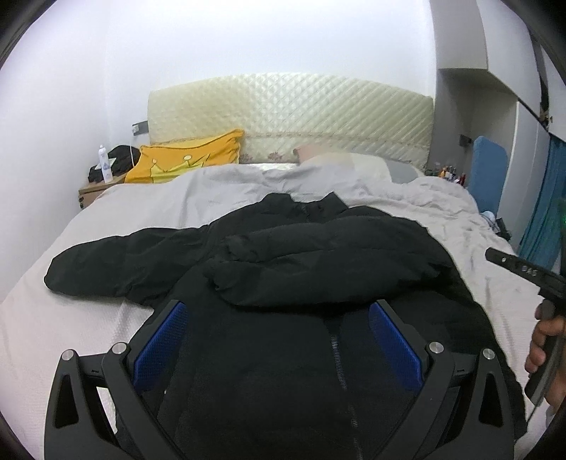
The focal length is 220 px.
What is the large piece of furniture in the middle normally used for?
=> It is normally used for sleeping.
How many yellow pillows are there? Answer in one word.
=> One
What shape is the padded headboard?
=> It is a wide rectangle with rounded top corners.
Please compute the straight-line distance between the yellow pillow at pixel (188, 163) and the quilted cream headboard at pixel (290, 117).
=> It comes to 0.596 m.
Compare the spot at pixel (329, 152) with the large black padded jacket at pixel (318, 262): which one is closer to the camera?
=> The closer one is the large black padded jacket at pixel (318, 262).
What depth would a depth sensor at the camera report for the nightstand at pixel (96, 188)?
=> 0.918 m or so.
